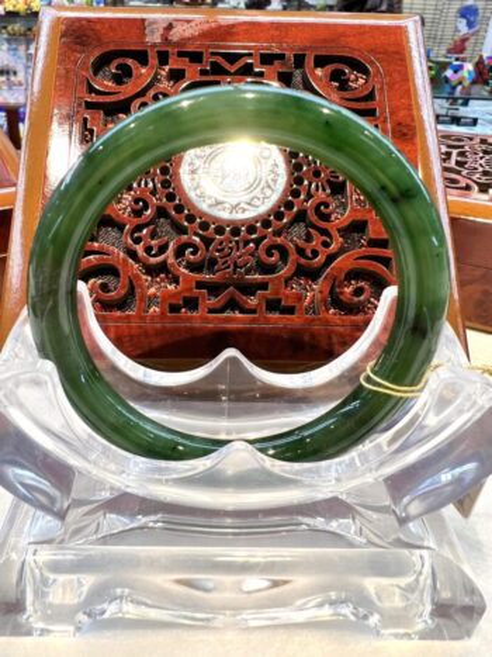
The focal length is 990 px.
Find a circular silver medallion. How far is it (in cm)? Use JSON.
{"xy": [234, 179], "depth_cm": 23.9}
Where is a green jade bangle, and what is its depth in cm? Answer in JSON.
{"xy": [222, 127], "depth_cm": 17.8}
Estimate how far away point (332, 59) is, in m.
0.246
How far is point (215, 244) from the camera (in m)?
0.238
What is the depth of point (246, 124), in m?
0.178
